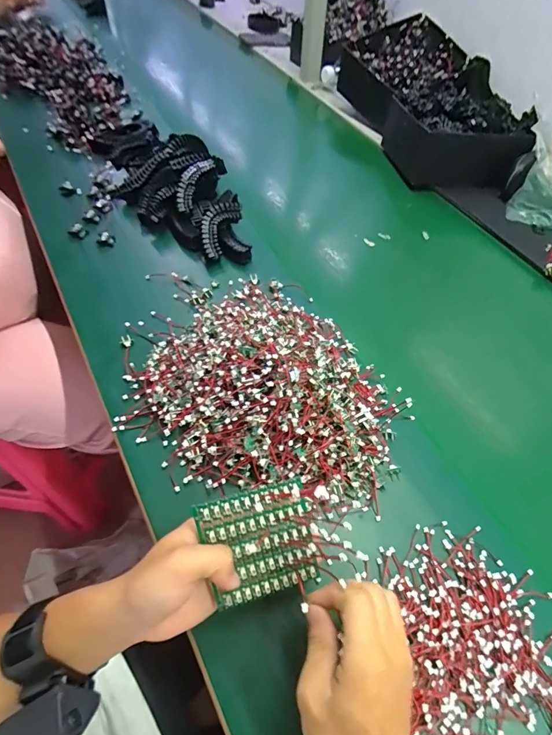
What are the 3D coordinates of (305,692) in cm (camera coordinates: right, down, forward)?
(1.8, 20.6, 20.9)

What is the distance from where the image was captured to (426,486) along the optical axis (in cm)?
61.2

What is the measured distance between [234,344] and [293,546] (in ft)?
0.713

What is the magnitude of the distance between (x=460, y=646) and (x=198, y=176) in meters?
0.663

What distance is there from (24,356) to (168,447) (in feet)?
1.287

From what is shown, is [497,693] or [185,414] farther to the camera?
[185,414]

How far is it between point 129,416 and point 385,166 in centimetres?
82.0

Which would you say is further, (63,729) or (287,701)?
(287,701)

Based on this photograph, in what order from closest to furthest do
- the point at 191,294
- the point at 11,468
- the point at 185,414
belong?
the point at 185,414 < the point at 191,294 < the point at 11,468

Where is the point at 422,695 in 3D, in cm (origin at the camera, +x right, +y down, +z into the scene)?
(11.2, 25.4, 25.0)

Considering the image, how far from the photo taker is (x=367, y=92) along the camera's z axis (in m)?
0.955

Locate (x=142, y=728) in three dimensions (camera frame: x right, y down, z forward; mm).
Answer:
(-140, 382, 355)

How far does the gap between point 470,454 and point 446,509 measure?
0.102 meters

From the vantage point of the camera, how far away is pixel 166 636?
10.39 inches

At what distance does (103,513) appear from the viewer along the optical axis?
1104mm

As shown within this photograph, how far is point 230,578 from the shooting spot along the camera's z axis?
252 millimetres

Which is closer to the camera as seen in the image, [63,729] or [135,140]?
[63,729]

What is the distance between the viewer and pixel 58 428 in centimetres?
61.6

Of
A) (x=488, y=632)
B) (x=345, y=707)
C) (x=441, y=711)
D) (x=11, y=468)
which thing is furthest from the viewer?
(x=11, y=468)

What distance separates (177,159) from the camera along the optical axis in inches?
25.45

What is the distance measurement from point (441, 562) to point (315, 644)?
0.503 feet

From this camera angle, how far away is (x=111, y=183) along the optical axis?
2.232ft

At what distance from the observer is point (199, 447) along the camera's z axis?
1.243ft
